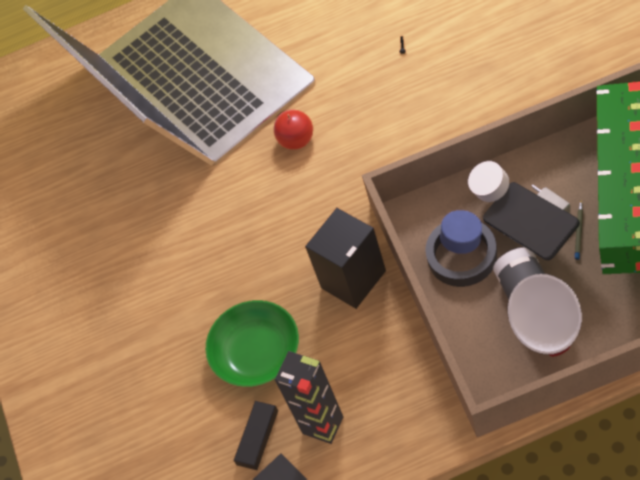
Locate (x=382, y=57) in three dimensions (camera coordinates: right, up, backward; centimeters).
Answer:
(9.8, 28.5, -206.6)

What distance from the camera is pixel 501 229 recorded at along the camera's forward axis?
5.965 feet

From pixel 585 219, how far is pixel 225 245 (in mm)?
520

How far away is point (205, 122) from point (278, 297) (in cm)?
33.4

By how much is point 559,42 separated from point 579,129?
0.549ft

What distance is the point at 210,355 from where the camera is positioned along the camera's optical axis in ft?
5.991

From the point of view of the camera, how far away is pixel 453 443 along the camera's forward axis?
5.645 ft

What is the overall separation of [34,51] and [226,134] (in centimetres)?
40.8

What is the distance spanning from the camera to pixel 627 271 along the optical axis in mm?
1704

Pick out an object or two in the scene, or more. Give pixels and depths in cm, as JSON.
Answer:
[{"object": "cylinder", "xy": [460, 231], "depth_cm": 181.1}]

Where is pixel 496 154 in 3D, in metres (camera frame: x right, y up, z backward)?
(0.257, 0.124, -1.925)

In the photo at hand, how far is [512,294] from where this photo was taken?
171.5 cm

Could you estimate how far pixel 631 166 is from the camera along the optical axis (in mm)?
1746

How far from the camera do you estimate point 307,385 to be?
1605 millimetres

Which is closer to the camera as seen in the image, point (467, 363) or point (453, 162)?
point (467, 363)

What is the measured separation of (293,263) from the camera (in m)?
1.905

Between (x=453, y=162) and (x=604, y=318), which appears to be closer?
(x=604, y=318)
